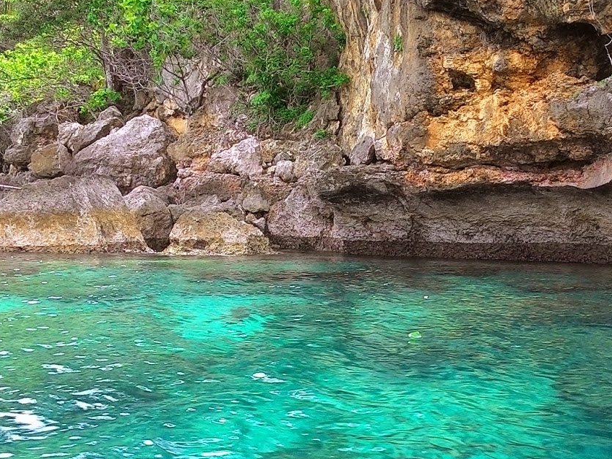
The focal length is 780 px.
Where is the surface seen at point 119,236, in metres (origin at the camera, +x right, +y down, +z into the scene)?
(-3.39, 0.13, 14.48)

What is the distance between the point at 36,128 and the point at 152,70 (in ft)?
9.87

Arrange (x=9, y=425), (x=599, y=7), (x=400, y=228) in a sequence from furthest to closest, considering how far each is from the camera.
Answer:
1. (x=400, y=228)
2. (x=599, y=7)
3. (x=9, y=425)

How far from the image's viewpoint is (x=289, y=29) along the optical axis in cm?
1615

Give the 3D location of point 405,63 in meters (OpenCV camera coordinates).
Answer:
(1.64, -2.74, 12.77)

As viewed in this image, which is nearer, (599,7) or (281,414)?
(281,414)

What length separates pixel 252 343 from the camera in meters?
6.65

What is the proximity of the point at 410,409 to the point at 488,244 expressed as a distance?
8.21 metres

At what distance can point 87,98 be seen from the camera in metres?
20.1

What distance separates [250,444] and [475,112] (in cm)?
896

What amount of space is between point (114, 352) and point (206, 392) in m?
1.43

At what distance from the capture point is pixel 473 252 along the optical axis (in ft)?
41.5

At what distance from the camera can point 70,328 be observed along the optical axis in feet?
23.7

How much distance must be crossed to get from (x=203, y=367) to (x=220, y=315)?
215 centimetres

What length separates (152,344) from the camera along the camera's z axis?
660 cm

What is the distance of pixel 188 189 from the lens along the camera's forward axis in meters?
15.6

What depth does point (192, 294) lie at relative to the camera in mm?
9317

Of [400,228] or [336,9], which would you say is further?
[336,9]

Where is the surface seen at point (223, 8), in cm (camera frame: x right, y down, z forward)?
(-172, -463, 1647)

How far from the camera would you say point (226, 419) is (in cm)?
454

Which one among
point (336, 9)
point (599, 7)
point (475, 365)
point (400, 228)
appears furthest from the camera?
point (336, 9)

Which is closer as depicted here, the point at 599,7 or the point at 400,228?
the point at 599,7

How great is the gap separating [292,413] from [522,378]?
170 centimetres
